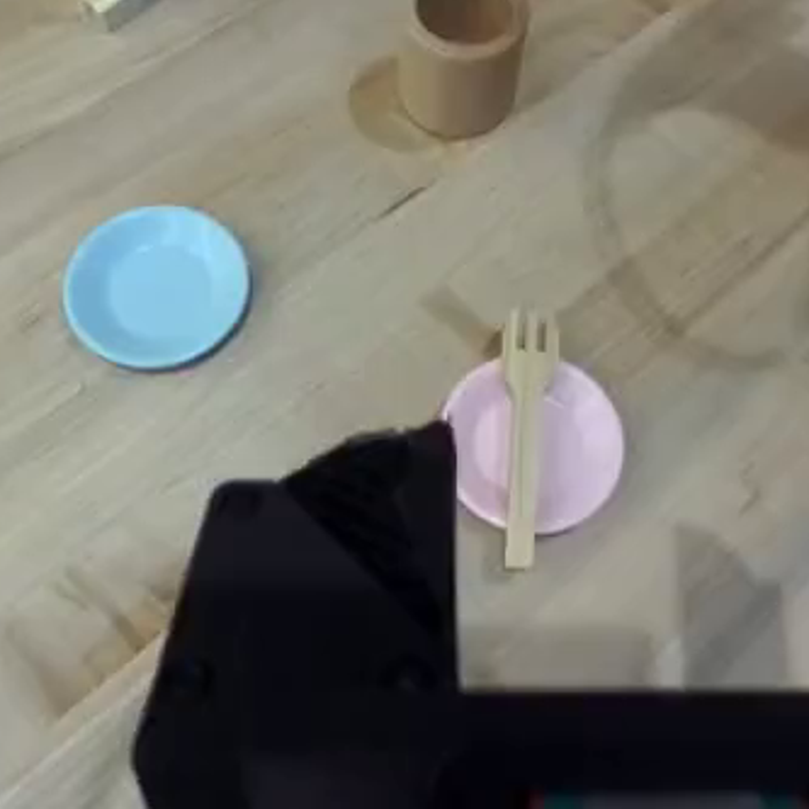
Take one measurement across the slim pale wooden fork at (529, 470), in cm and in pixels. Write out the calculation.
True span ≈ 11.0 cm
Edges: (529, 312), (529, 564)
Span in the image = 564 - 312 = 252 px
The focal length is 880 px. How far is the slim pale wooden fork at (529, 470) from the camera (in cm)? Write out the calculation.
Distance = focal length · true span / span in the image = 880 · 11.0 / 252 = 38.4 cm
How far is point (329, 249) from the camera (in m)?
0.41
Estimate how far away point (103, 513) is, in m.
0.36
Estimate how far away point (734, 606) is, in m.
0.37
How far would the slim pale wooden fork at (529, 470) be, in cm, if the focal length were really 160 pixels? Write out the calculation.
Distance = focal length · true span / span in the image = 160 · 11.0 / 252 = 7.0 cm
